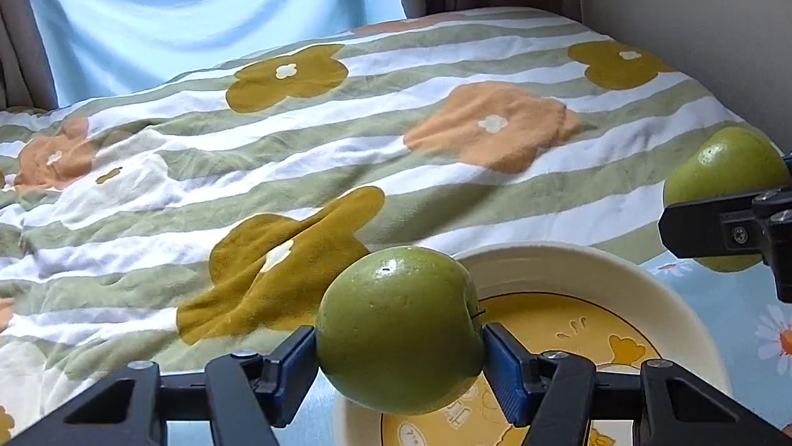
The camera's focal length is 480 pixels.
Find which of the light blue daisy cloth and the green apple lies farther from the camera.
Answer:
the light blue daisy cloth
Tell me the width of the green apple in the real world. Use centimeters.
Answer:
4.6 cm
